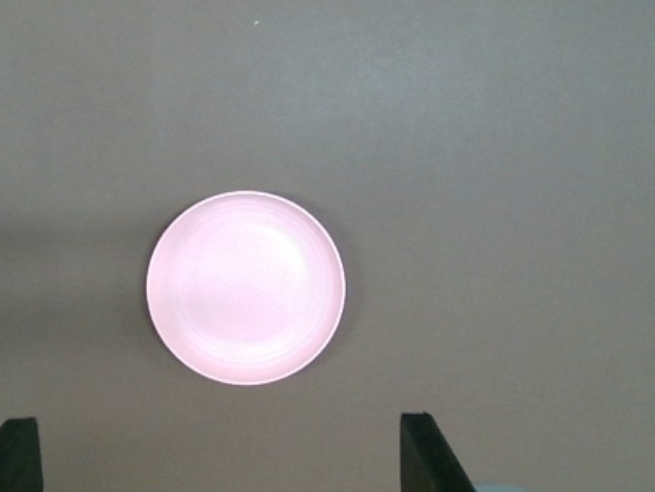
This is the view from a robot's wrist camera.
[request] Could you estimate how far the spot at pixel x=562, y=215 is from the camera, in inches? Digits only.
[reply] 25.6
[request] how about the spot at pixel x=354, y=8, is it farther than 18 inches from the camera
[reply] yes
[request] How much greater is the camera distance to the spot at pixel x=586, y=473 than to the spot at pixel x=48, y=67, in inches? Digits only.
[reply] 5.2
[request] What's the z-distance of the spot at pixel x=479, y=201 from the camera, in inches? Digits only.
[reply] 25.2
